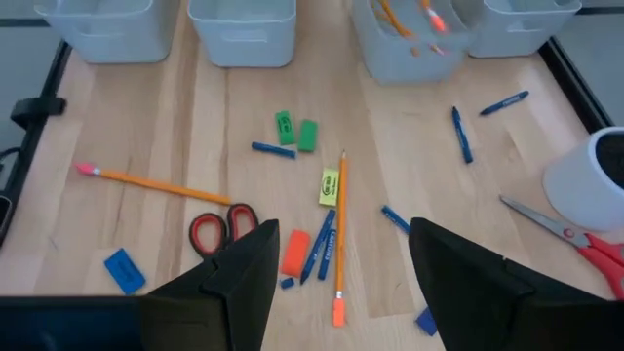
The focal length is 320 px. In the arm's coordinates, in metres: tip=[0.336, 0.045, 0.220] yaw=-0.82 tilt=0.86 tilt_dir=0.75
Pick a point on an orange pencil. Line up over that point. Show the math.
Orange pencil: at (88, 169)
Where the gripper would land: (322, 309)
Error right in the image ≈ -0.273 m
Error up in the image ≈ 0.146 m
Image right, in the arm's axes = (cos(yaw), sin(yaw)) = (cos(-0.82), sin(-0.82)) = (0.682, -0.731)
Image up, in the arm's axes = (-sin(yaw), cos(yaw)) = (0.731, 0.682)
Move = error right * image right + error up * image up = -0.273 * (0.682, -0.731) + 0.146 * (0.731, 0.682) = (-0.079, 0.299) m
New position = tip + move = (0.336, 0.045) + (-0.079, 0.299) = (0.257, 0.344) m
Length of the move = sqrt((-0.079)^2 + 0.299^2) = 0.309 m
Lined up to begin with (within 0.02 m)? 0.309 >= 0.02, so no
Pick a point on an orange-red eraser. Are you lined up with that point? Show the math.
Orange-red eraser: at (293, 261)
Where the gripper would land: (322, 309)
Error right in the image ≈ -0.029 m
Error up in the image ≈ 0.045 m
Image right, in the arm's axes = (cos(yaw), sin(yaw)) = (cos(-0.82), sin(-0.82)) = (0.682, -0.731)
Image up, in the arm's axes = (-sin(yaw), cos(yaw)) = (0.731, 0.682)
Move = error right * image right + error up * image up = -0.029 * (0.682, -0.731) + 0.045 * (0.731, 0.682) = (0.013, 0.052) m
New position = tip + move = (0.336, 0.045) + (0.013, 0.052) = (0.349, 0.097) m
Length of the move = sqrt(0.013^2 + 0.052^2) = 0.054 m
Lined up (within 0.02 m)? 0.054 >= 0.02, so no
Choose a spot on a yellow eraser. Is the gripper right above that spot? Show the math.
Yellow eraser: at (328, 196)
Where the gripper would land: (322, 309)
Error right in the image ≈ 0.007 m
Error up in the image ≈ 0.121 m
Image right, in the arm's axes = (cos(yaw), sin(yaw)) = (cos(-0.82), sin(-0.82)) = (0.682, -0.731)
Image up, in the arm's axes = (-sin(yaw), cos(yaw)) = (0.731, 0.682)
Move = error right * image right + error up * image up = 0.007 * (0.682, -0.731) + 0.121 * (0.731, 0.682) = (0.093, 0.077) m
New position = tip + move = (0.336, 0.045) + (0.093, 0.077) = (0.429, 0.122) m
Length of the move = sqrt(0.093^2 + 0.077^2) = 0.121 m
Lined up (within 0.02 m)? 0.121 >= 0.02, so no
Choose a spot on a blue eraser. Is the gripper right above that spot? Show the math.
Blue eraser: at (122, 268)
Where the gripper would land: (322, 309)
Error right in the image ≈ -0.203 m
Error up in the image ≈ 0.035 m
Image right, in the arm's axes = (cos(yaw), sin(yaw)) = (cos(-0.82), sin(-0.82)) = (0.682, -0.731)
Image up, in the arm's axes = (-sin(yaw), cos(yaw)) = (0.731, 0.682)
Move = error right * image right + error up * image up = -0.203 * (0.682, -0.731) + 0.035 * (0.731, 0.682) = (-0.113, 0.172) m
New position = tip + move = (0.336, 0.045) + (-0.113, 0.172) = (0.223, 0.217) m
Length of the move = sqrt((-0.113)^2 + 0.172^2) = 0.206 m
Lined up (within 0.02 m)? 0.206 >= 0.02, so no
